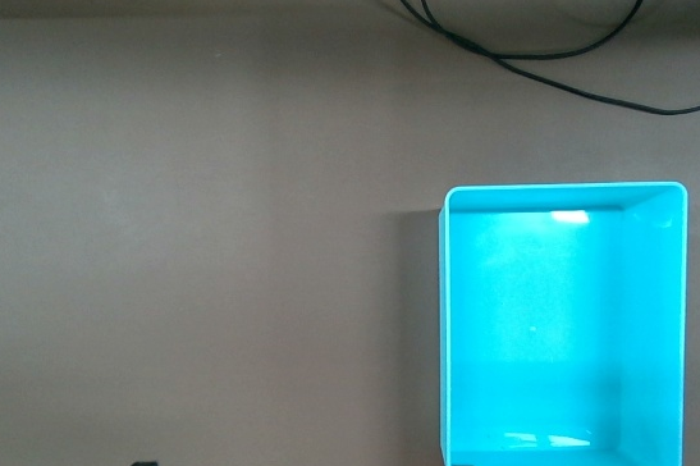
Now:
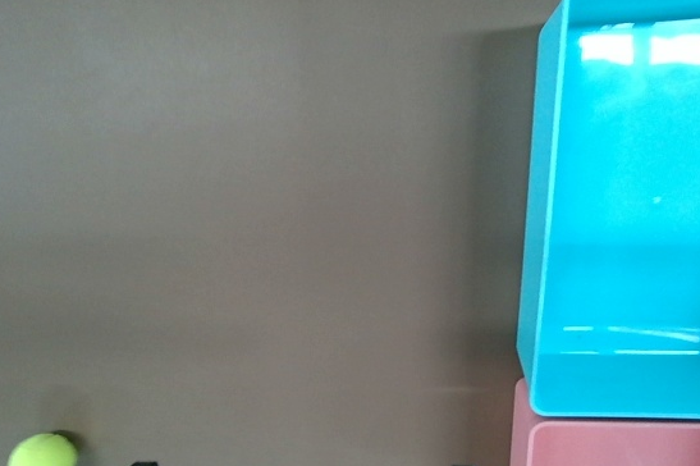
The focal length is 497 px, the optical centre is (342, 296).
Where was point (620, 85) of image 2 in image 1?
[495, 250]
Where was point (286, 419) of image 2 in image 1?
out of view
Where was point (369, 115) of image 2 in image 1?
[320, 267]
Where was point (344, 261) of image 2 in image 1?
[301, 377]
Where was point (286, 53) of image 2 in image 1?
[260, 222]
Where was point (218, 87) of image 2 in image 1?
[207, 244]
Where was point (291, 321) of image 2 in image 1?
[256, 428]
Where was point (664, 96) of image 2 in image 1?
[527, 258]
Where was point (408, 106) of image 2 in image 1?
[349, 261]
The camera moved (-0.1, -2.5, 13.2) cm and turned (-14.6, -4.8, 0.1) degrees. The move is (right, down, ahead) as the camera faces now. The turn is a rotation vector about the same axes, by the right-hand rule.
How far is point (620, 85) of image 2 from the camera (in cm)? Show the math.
Match in image 1: (495, 250)
Lens distortion: small
With the camera's turn undone = (495, 250) rotated by (14.6, 4.8, -0.1) degrees = (553, 112)
Parallax in x = 553 - 620 = -67 px
Pixels from centre = 553 - 342 = 211 px
Depth = (focal length × move right - pixels from centre × move ahead) / parallax = (497 × (-0.1) - 211 × 13.2) / (-67) = (-49.7 - 2785.2) / (-67) = -2834.9 / (-67) = 42.3 cm
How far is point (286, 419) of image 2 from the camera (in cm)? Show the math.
Match in image 1: out of view, so can't triangulate
Depth ≈ 55.8 cm
